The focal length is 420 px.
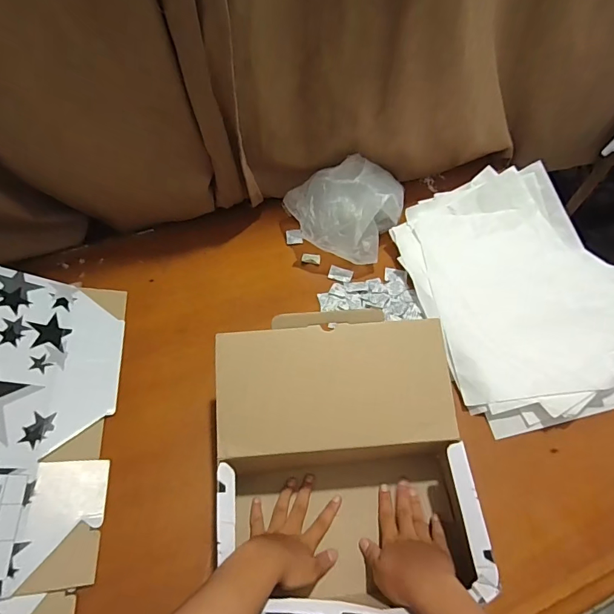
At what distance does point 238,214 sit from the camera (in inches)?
32.36

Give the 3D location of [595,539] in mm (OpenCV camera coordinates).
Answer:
(362, 292, 523)

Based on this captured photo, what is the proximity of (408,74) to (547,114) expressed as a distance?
399 mm

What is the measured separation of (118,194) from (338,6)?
43.0cm

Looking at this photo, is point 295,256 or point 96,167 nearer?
point 96,167

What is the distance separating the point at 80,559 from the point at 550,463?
614 mm

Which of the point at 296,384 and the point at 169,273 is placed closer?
the point at 296,384

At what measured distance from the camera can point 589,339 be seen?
2.079 feet

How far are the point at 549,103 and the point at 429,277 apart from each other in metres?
0.441

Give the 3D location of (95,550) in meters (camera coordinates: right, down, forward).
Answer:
(-0.256, 0.295, 0.504)

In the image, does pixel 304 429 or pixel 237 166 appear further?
pixel 237 166

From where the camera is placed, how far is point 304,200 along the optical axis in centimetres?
72.7

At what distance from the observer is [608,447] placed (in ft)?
1.930

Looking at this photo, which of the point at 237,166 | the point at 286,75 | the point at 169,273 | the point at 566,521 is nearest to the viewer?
the point at 566,521

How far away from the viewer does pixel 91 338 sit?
2.110ft

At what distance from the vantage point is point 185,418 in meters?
0.606

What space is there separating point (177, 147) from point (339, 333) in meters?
0.386

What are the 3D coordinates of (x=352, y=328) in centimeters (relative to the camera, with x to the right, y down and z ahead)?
(5.6, 2.6, 51.3)

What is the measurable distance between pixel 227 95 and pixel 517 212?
52.8 cm

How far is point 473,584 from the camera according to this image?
42.2cm

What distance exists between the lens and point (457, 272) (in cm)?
71.8

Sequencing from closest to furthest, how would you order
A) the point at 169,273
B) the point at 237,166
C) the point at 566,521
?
the point at 566,521 → the point at 237,166 → the point at 169,273

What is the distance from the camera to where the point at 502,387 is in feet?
1.975
